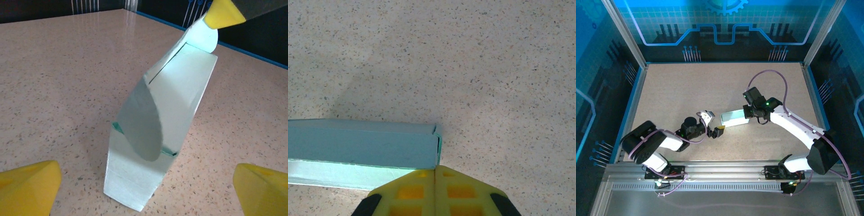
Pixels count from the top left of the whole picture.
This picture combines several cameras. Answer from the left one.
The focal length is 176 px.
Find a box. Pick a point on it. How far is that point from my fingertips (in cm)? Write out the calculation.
Where the fingertips would meet: pixel (146, 172), depth ≈ 9.3 cm
Box: pixel (180, 99), depth ≈ 12.5 cm
Ahead = object depth − fingertip depth = 12.5 − 9.3 = 3.2 cm
Right of the fingertips ≈ 2.4 cm
Down from the fingertips ≈ -4.0 cm
Total distance = √(ahead² + right² + down²) = √(3.2² + 2.4² + (-4.0)²) = 5.7 cm
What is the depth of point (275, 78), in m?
0.44
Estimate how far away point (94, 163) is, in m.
0.19
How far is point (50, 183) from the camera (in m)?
0.09
